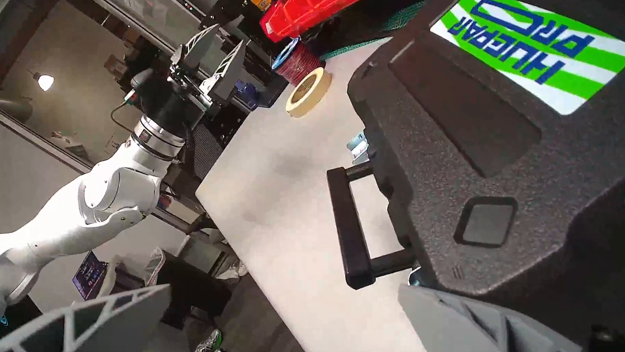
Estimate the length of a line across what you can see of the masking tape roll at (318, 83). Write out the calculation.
Physical size ≈ 11.2 cm
Edges: (289, 114), (327, 72)
Size in the image = sqrt((327 - 289)^2 + (114 - 72)^2) = 57 px
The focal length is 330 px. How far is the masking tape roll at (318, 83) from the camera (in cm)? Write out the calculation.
Distance from the camera = focal length * physical size / size in the image = 330 * 11.2 / 57 = 64.8 cm
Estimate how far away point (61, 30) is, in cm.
454.7
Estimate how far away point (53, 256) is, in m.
0.54
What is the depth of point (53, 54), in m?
4.62
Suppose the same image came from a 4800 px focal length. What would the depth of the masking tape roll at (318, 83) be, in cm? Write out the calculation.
Distance from the camera = focal length * physical size / size in the image = 4800 * 11.2 / 57 = 943.2 cm
